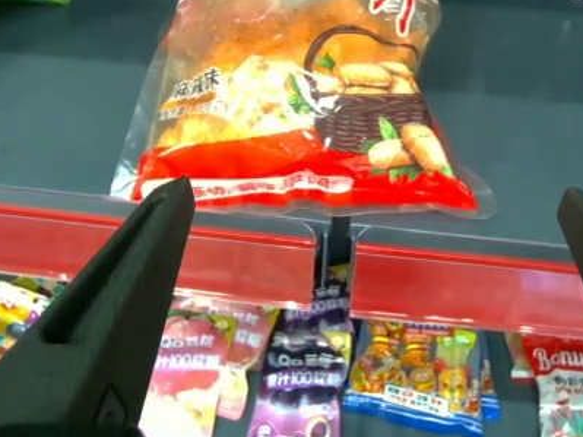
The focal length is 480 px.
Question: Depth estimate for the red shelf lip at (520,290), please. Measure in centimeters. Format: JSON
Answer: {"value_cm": 23.3}

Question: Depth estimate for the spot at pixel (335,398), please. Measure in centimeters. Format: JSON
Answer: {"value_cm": 58.1}

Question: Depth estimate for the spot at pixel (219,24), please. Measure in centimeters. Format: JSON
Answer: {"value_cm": 26.2}

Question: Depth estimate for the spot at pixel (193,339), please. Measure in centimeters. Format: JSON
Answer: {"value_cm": 64.3}

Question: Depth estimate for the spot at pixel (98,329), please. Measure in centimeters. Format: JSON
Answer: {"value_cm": 8.2}

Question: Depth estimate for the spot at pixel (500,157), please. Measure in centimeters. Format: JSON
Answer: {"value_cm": 28.0}

